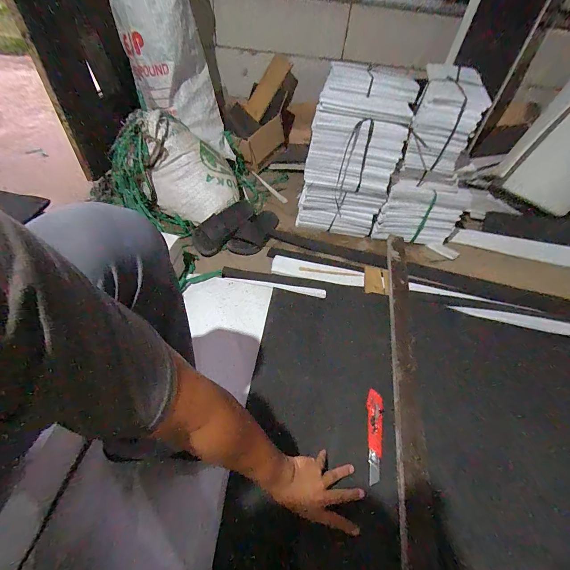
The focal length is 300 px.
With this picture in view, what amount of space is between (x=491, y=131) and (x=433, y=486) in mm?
1391

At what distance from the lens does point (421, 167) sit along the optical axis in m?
0.93

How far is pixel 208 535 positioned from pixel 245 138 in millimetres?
1272

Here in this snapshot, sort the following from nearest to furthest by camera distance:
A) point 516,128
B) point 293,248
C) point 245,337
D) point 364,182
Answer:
point 245,337, point 364,182, point 293,248, point 516,128

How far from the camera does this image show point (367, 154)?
909 millimetres

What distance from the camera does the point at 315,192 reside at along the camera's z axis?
1020 mm

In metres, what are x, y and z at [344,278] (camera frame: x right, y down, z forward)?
(0.192, -0.020, 0.978)

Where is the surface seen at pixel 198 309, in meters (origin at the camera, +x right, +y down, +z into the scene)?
(-0.238, 0.068, 0.827)

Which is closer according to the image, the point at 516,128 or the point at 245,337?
the point at 245,337

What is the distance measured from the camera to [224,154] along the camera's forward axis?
1245mm

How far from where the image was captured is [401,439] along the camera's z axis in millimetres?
605

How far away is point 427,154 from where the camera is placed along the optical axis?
895mm

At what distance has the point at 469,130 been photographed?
83.1cm

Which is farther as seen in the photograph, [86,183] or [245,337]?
[86,183]

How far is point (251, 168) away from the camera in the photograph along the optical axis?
1.29 meters

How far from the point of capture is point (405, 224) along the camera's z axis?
42.42 inches

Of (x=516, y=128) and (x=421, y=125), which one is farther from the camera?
(x=516, y=128)

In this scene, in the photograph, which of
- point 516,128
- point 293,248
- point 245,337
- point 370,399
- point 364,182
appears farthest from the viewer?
point 516,128

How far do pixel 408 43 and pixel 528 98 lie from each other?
20.32 inches

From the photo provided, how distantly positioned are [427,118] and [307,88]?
72.7 centimetres

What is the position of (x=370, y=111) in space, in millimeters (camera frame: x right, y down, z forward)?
(250, -507, 880)

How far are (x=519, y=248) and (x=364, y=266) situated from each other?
60.7 cm

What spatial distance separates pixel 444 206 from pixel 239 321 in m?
0.79
